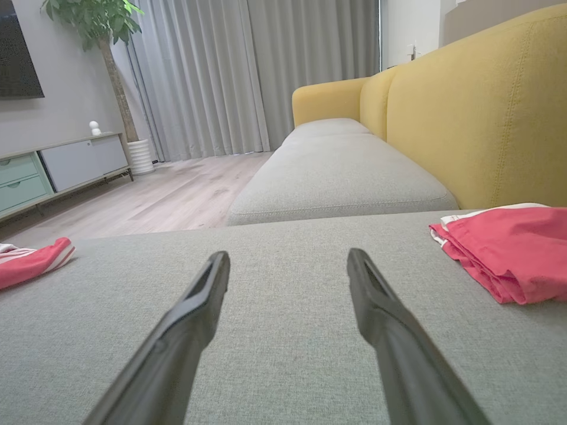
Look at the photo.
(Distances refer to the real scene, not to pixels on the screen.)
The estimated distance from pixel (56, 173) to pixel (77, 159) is 0.25 meters.
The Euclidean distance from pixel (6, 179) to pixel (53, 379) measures 2.31 meters.
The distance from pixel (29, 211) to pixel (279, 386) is 2.96 meters.
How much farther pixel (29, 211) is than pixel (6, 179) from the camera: 0.47 meters.
